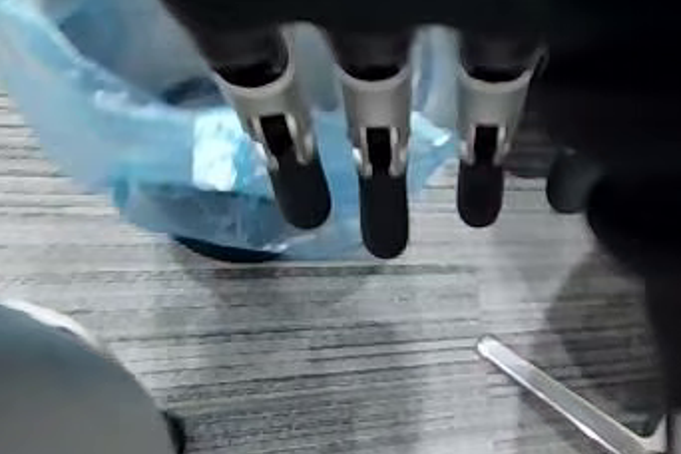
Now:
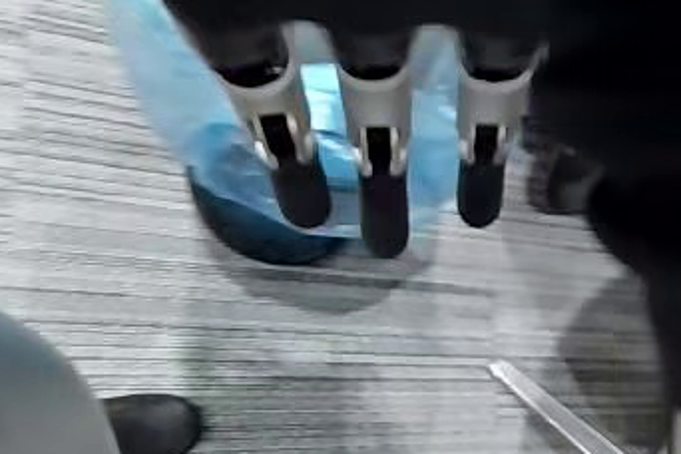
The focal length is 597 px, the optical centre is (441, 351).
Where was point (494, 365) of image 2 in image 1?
[482, 345]
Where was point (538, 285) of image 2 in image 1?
[522, 256]
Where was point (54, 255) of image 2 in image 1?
[8, 278]
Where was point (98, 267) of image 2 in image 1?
[55, 286]
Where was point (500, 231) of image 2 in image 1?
hidden
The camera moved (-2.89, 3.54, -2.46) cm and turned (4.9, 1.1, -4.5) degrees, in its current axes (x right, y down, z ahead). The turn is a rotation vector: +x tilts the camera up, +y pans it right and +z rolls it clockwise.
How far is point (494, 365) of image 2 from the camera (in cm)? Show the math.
Match in image 1: (482, 345)
Lens distortion: small
Corrected for the turn = (482, 345) rotated by (-4.9, -1.1, 4.5) degrees = (469, 399)
Disparity in y = 399 - 365 = 34 px
Pixels from centre = 399 - 351 = 48 px
Depth = (focal length * move down - pixels from centre * move ahead) / disparity = (597 * 3.54 - 48 * (-2.46)) / 34 = (2113.38 - (-118.08)) / 34 = 2231.46 / 34 = 65.6 cm
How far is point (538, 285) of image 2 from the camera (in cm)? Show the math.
Match in image 1: (522, 256)
Lens distortion: small
Corrected for the turn = (522, 256) rotated by (-4.9, -1.1, 4.5) degrees = (515, 314)
Disparity in y = 314 - 285 = 29 px
Pixels from centre = 314 - 351 = -37 px
Depth = (focal length * move down - pixels from centre * move ahead) / disparity = (597 * 3.54 - (-37) * (-2.46)) / 29 = (2113.38 - 91.02) / 29 = 2022.36 / 29 = 69.7 cm
